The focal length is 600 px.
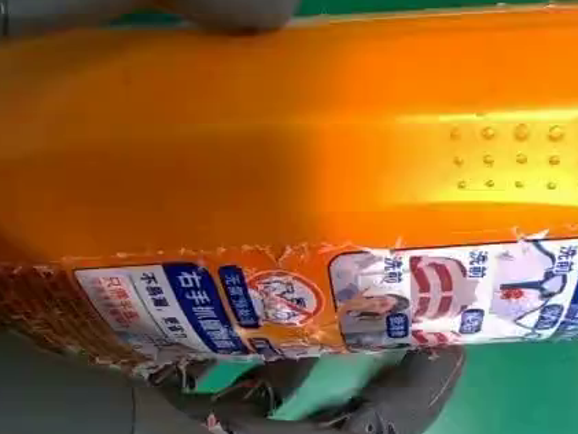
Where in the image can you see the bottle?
(424,160)

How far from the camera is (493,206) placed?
10.6 centimetres

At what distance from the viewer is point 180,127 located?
0.109 meters

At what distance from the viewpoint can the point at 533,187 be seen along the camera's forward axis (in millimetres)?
105

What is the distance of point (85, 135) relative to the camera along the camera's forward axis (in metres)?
0.112

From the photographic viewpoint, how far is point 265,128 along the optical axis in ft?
0.349
